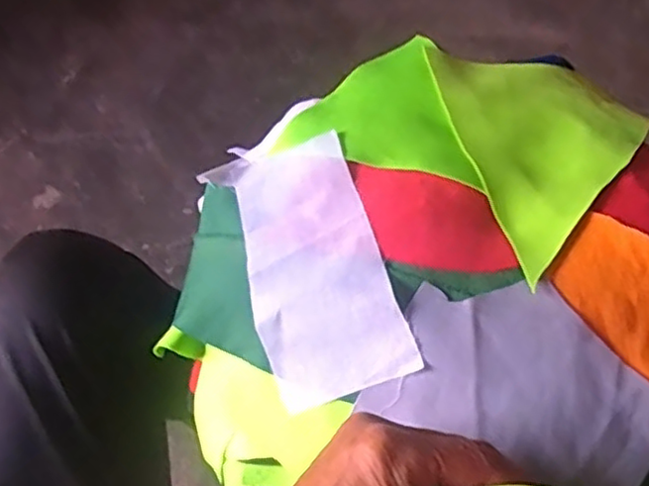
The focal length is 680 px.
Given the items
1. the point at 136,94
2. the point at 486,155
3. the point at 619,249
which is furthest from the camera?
the point at 136,94

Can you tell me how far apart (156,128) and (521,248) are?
71.0 centimetres

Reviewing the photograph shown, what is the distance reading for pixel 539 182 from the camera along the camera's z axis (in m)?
0.394

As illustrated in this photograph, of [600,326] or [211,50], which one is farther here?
[211,50]

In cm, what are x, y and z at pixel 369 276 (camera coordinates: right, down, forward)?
(2.5, 1.9, 37.3)

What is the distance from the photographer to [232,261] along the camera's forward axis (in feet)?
1.375

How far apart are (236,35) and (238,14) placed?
0.147 feet

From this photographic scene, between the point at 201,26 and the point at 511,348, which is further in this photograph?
the point at 201,26

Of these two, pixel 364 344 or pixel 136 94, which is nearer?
pixel 364 344

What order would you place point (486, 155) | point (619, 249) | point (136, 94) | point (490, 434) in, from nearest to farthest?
point (490, 434)
point (619, 249)
point (486, 155)
point (136, 94)

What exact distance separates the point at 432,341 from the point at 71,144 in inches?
32.07

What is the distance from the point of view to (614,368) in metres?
0.343

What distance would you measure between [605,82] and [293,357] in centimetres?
88.3

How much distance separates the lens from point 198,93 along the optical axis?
1.011 meters

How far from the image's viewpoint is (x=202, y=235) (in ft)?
1.476

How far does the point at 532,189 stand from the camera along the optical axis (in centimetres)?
39.2

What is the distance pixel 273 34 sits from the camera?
3.523 ft

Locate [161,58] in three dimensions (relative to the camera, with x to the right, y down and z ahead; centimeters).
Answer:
(-25.4, -28.5, 106.2)

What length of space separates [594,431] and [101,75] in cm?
93.6

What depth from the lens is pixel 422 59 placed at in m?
0.455

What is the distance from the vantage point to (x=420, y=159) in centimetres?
40.8

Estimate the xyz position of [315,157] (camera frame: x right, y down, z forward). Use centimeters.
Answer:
(-0.6, -5.2, 41.9)

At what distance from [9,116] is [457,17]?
699mm
